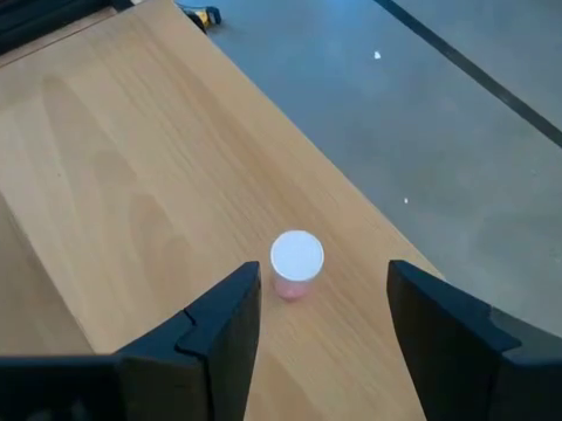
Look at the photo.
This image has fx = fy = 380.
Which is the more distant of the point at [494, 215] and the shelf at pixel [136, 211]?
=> point at [494, 215]
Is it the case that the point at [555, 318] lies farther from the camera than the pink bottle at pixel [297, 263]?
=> Yes
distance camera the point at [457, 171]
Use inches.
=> 55.5
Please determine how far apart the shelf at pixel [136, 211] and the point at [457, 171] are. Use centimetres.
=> 138.8
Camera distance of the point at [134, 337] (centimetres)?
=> 22.7
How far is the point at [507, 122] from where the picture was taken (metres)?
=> 1.509
